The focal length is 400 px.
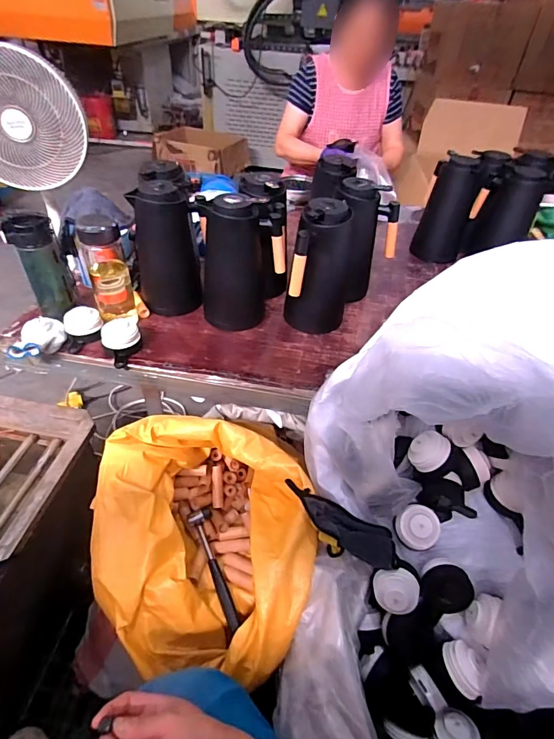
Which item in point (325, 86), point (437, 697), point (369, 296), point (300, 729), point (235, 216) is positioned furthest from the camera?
point (325, 86)

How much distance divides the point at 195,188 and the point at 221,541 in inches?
44.90

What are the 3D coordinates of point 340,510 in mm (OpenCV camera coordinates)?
(108, 241, 683)

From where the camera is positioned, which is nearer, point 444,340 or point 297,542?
point 444,340

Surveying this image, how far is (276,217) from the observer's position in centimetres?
76.6

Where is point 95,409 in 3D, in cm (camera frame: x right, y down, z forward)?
(-70.5, 15.4, 156.2)

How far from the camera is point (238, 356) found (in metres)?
0.794

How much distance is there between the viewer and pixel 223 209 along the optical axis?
73.1 cm

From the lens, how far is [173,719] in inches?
17.19

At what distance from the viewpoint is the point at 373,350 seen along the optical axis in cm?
60.0

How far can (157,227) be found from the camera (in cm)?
78.7

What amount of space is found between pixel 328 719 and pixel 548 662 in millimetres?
272

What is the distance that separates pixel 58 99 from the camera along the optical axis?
3.600ft

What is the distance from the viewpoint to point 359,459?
2.007 ft

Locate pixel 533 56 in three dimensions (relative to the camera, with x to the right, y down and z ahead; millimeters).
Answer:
(1319, -1608, 2061)

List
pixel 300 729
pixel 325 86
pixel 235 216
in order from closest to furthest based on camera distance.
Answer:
pixel 300 729 → pixel 235 216 → pixel 325 86

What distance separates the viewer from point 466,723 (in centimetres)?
57.5

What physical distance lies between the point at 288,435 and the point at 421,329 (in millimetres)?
480

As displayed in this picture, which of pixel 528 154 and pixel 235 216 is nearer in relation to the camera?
pixel 235 216

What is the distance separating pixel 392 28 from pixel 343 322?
1.109 meters

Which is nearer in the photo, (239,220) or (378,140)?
(239,220)

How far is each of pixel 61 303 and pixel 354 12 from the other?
4.236ft

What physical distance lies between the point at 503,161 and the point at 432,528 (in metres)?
0.889
